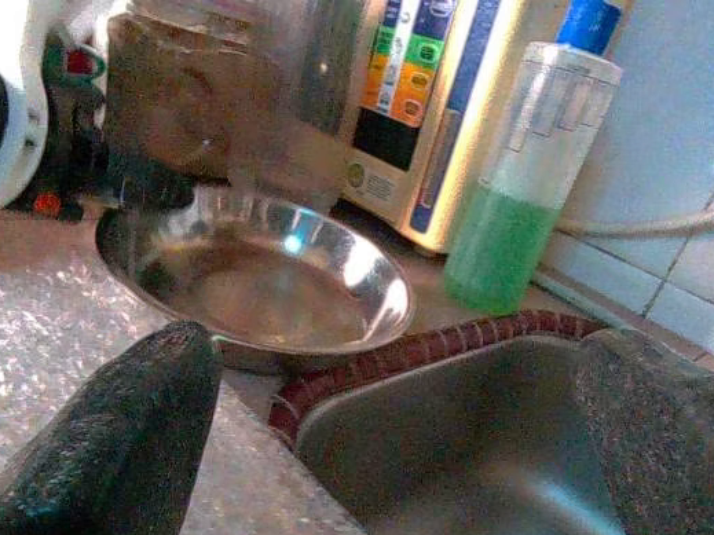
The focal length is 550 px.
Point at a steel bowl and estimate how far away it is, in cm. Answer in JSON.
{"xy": [296, 295], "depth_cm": 32.6}
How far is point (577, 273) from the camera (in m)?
0.513
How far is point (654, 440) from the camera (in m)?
0.077
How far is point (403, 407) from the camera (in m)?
0.327
